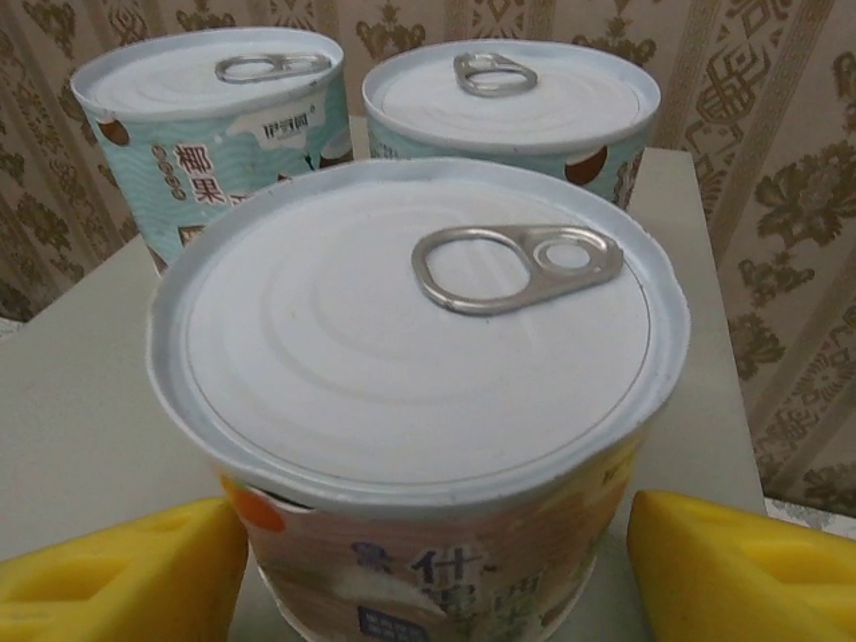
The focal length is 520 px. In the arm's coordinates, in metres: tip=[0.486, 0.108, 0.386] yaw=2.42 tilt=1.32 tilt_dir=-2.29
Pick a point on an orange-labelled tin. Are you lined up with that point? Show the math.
Orange-labelled tin: at (416, 348)
Spot straight below the gripper: (438, 519)
Gap right in the image ~ -0.003 m
Gap up in the image ~ -0.001 m
Image right, in the arm's axes = (cos(yaw), sin(yaw)) = (cos(2.42), sin(2.42)) = (-0.751, 0.661)
Image up, in the arm's axes = (-sin(yaw), cos(yaw)) = (-0.661, -0.751)
Move = gap right * image right + gap up * image up = -0.003 * (-0.751, 0.661) + (-0.001) * (-0.661, -0.751) = (0.003, -0.001) m
Goal = tip + move = (0.486, 0.108) + (0.003, -0.001) = (0.489, 0.107) m
Distance to move = sqrt(0.003**2 + (-0.001)**2) = 0.003 m
Lined up (within 0.02 m)? 0.003 < 0.02, so yes
